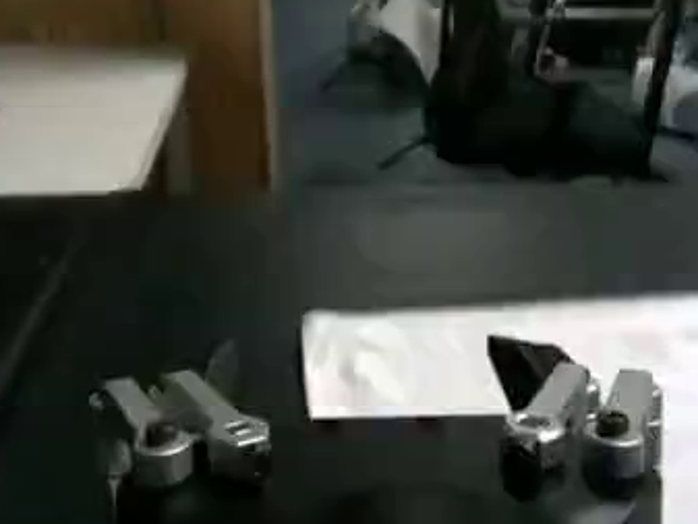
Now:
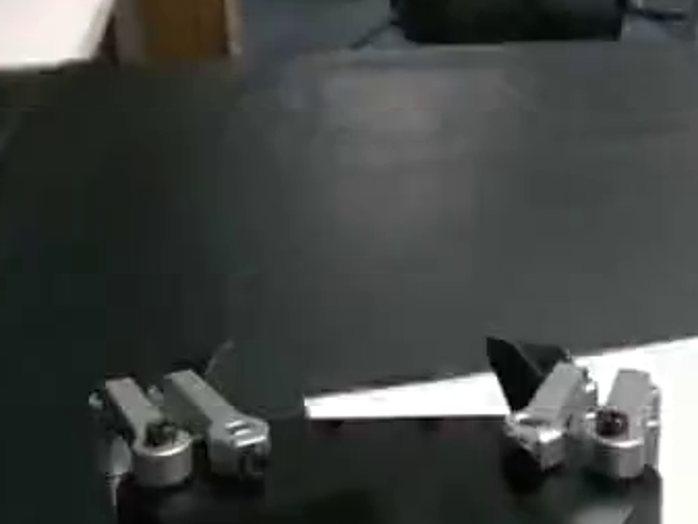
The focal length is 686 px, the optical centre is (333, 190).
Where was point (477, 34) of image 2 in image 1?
[506, 155]
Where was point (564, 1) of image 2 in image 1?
[589, 129]
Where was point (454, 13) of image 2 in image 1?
[484, 136]
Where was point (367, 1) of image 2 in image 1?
[403, 115]
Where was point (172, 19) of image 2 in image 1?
[218, 140]
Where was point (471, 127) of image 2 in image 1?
[481, 265]
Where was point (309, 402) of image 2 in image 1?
hidden
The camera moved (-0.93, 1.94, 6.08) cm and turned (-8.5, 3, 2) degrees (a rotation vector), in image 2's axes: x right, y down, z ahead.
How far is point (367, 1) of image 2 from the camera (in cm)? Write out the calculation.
Match in image 1: (403, 115)
Lens distortion: small
Corrected for the turn = (403, 115) rotated by (8.5, -3, -2) degrees = (364, 8)
Parallax in y = 8 - 1 = 7 px, too small to triangulate
Depth: about 306.3 cm
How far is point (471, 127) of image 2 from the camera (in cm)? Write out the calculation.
Match in image 1: (481, 265)
Lens distortion: small
Corrected for the turn = (481, 265) rotated by (8.5, -3, -2) degrees = (444, 158)
Parallax in y = 158 - 127 = 31 px
Pixels from centre = 158 - 190 = -32 px
Depth = (focal length * move down - pixels from centre * move ahead) / parallax = (686 * 1.94 - (-32) * 6.08) / 31 = (1330.84 - (-194.56)) / 31 = 1525.4 / 31 = 49.2 cm
